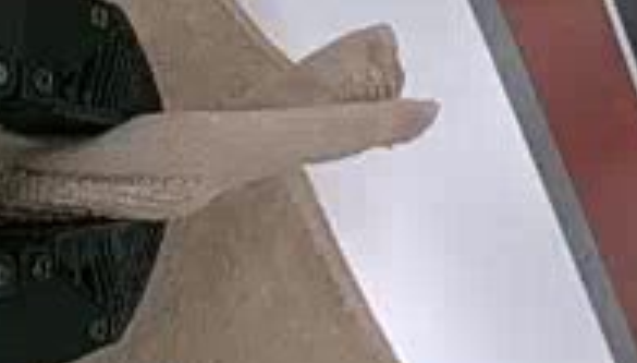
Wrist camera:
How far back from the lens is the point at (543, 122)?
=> roughly 2.306 metres
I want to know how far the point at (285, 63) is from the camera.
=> roughly 0.359 metres
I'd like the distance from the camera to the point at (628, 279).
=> roughly 2.593 metres
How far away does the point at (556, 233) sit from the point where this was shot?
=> roughly 0.536 metres
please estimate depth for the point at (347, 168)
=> roughly 0.395 metres
